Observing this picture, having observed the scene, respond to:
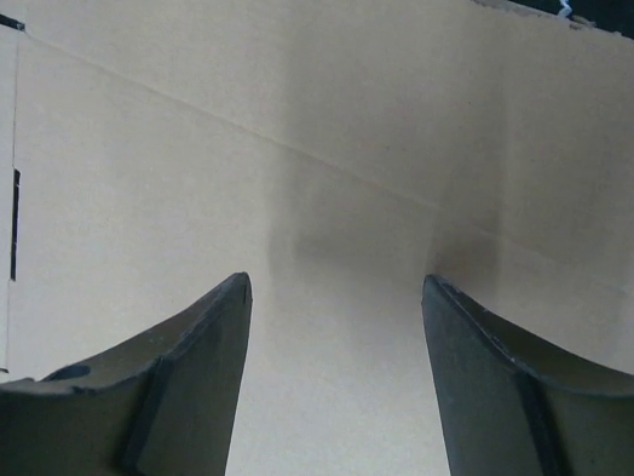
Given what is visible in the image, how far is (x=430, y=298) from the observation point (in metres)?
0.137

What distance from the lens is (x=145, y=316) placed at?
0.209 meters

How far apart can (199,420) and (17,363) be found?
21.6 cm

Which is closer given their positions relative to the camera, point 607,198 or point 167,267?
point 607,198

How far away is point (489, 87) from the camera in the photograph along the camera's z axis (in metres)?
0.126

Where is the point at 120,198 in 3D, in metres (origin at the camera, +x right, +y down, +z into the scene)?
(-0.080, -0.016, 0.195)

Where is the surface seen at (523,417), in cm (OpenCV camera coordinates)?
(3.0, 2.6, 6.8)

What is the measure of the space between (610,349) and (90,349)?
0.712 ft

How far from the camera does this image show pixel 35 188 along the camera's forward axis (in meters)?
0.215

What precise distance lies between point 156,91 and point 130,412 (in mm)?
134

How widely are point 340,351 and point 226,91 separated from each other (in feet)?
0.324

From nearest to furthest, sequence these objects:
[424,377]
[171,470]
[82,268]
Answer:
1. [171,470]
2. [424,377]
3. [82,268]

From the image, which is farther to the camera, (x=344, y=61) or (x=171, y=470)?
(x=344, y=61)

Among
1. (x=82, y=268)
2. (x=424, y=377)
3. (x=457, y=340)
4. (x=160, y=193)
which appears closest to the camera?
(x=457, y=340)

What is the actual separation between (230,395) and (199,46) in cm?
11.3

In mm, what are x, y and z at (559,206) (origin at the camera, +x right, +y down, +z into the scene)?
(67, -9, 127)

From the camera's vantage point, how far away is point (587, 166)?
0.121 meters

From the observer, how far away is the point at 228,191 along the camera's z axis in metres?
0.172

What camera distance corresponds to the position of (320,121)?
0.491 feet

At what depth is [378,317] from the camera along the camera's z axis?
160mm

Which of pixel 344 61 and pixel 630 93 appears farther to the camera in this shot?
pixel 344 61

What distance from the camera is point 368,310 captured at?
16.1 cm

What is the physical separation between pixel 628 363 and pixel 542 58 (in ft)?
0.293
